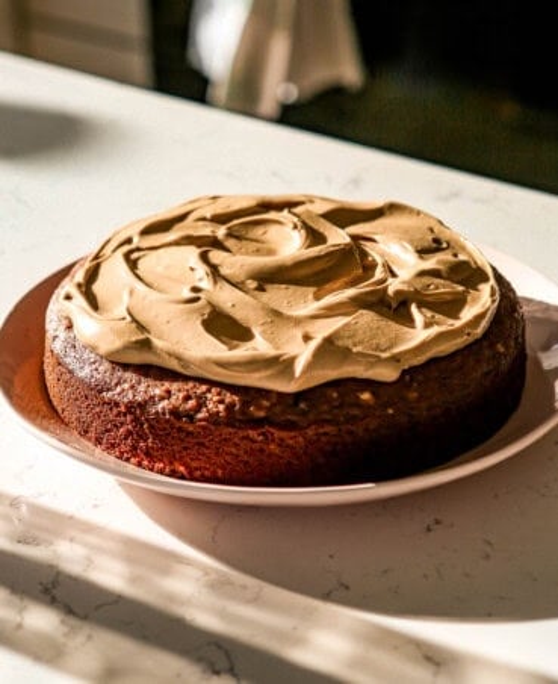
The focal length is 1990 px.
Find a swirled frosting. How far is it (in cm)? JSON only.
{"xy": [282, 289], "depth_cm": 88.8}
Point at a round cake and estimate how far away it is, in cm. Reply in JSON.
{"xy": [285, 341], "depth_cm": 84.3}
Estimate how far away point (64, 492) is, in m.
0.87
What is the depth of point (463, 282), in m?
0.90
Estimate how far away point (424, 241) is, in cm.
93.1
